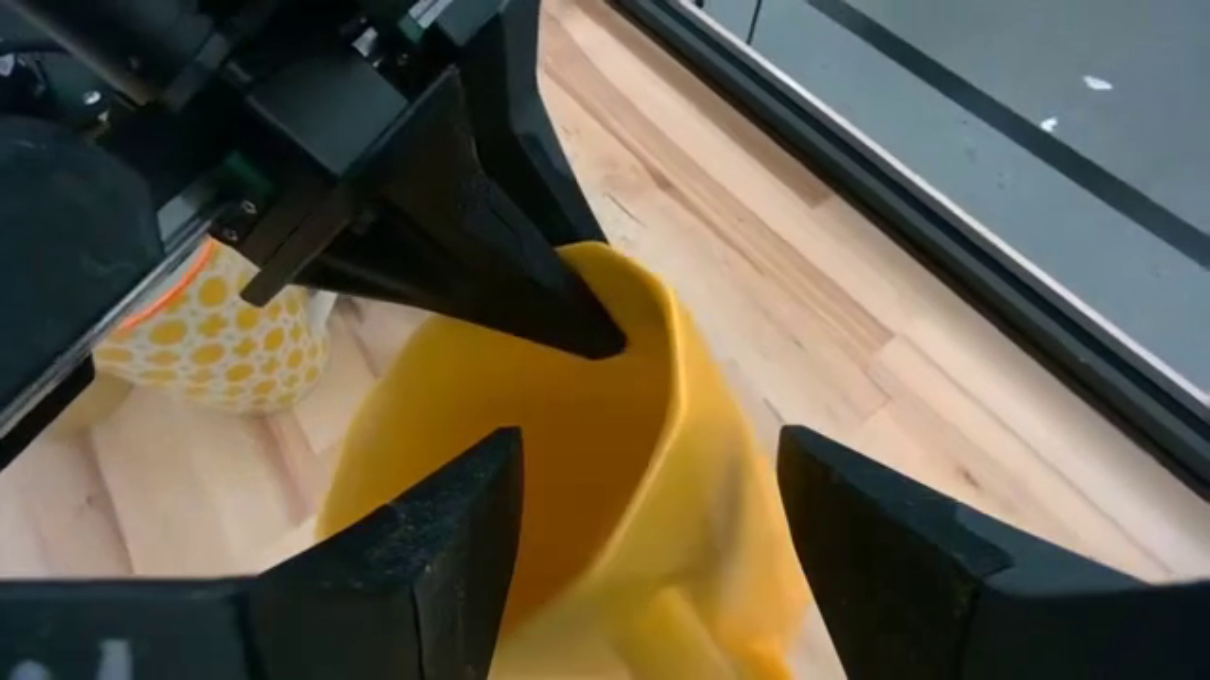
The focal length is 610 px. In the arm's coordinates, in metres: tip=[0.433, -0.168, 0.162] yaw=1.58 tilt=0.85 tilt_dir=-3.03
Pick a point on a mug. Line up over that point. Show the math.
Mug: pixel (656, 594)
Spot straight below the gripper: (661, 449)
Gap right in the image ≈ -0.001 m
Gap up in the image ≈ -0.025 m
Image right, in the arm's axes = (cos(yaw), sin(yaw)) = (cos(1.58), sin(1.58)) = (-0.009, 1.000)
Image up, in the arm's axes = (-sin(yaw), cos(yaw)) = (-1.000, -0.009)
Move = gap right × image right + gap up × image up = -0.001 × (-0.009, 1.000) + (-0.025) × (-1.000, -0.009) = (0.025, -0.001) m
Target = tip + move = (0.433, -0.168) + (0.025, -0.001) = (0.458, -0.169) m
Distance to move = √(0.025² + (-0.001)²) = 0.025 m
Lined up already (within 0.02 m)? 0.025 ≥ 0.02, so no
